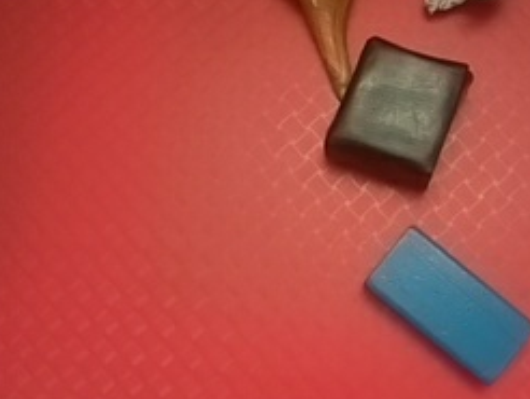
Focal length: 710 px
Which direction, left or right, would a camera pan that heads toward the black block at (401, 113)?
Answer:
Right.
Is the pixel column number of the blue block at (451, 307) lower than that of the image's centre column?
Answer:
No.
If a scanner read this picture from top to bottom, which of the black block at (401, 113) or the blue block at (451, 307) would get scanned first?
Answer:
The black block.
